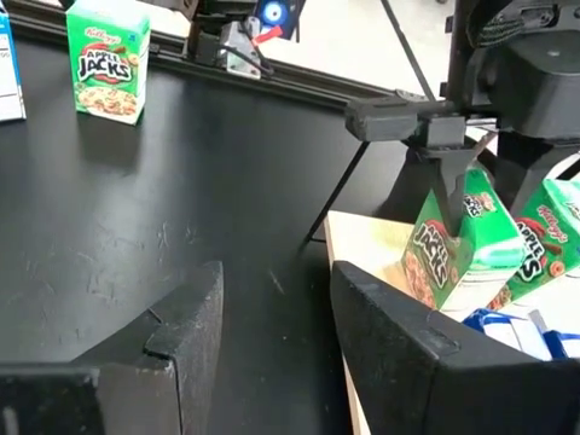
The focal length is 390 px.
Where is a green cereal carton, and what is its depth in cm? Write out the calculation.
Position in the image: (459, 267)
Endpoints: (427, 198), (489, 302)
Span in the image = sqrt((489 - 427)^2 + (302 - 198)^2) = 121 px
Real span: about 8.9 cm
Depth = focal length * real span / span in the image = 390 * 8.9 / 121 = 28.7 cm
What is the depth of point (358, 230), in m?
0.402
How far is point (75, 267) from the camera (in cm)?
34.9
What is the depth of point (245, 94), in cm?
58.2
